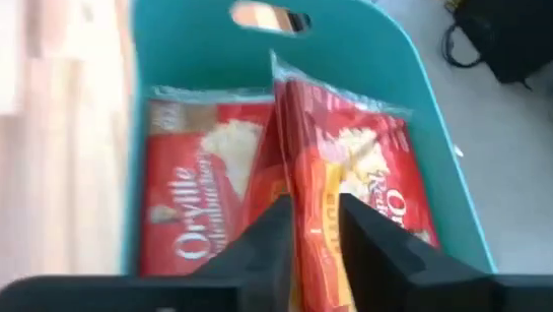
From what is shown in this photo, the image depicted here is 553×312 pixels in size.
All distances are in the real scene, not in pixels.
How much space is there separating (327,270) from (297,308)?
0.064 ft

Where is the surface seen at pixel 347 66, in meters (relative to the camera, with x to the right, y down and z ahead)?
(0.057, -0.071, 0.258)

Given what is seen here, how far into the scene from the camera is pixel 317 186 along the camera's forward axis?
152mm

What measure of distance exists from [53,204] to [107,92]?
9.5 centimetres

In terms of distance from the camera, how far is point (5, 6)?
0.270 meters

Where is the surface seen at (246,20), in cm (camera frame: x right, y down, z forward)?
(-3.2, -14.5, 35.0)

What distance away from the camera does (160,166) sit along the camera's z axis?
19.4 centimetres

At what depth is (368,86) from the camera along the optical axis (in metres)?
0.254

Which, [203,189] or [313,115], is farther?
[203,189]

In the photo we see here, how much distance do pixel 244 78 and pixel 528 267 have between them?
1.665 m

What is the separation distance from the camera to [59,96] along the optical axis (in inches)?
10.06

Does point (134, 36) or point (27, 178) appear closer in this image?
point (134, 36)

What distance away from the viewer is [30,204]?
22.1 cm

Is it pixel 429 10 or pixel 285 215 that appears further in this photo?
pixel 429 10

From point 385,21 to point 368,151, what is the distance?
0.102 meters

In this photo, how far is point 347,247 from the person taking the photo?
0.094 meters

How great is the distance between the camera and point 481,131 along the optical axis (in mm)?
1645
